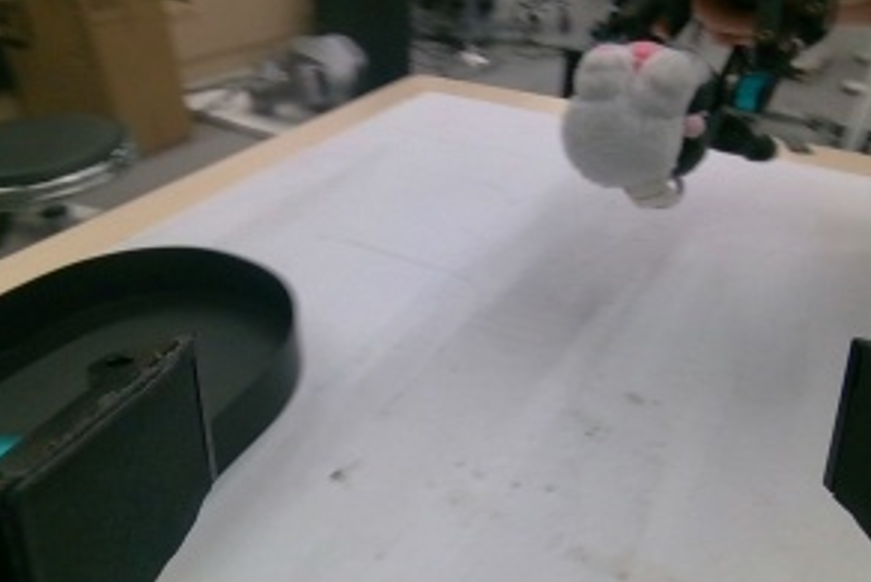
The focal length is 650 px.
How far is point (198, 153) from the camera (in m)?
2.27
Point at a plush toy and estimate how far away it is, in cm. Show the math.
Location: (639, 79)
Edges: (618, 186), (657, 45)
Apparent size = sqrt((657 - 618)^2 + (186 - 45)^2) = 146 px
Real size: about 5.4 cm
Distance = focal length * real size / apparent size = 650 * 5.4 / 146 = 24.0 cm
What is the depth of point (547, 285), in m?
0.40
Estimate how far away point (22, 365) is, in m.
0.32
